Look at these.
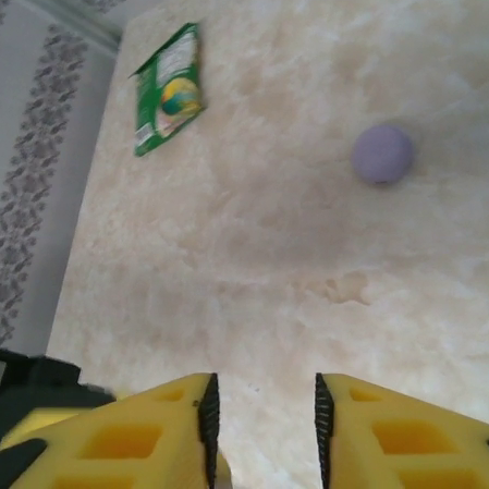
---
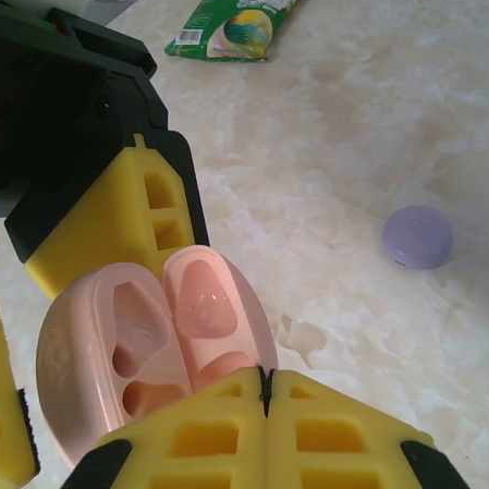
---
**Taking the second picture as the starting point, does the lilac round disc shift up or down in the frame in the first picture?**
Up

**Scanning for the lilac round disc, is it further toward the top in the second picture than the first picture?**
No

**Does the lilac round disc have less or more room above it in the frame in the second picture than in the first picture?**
More

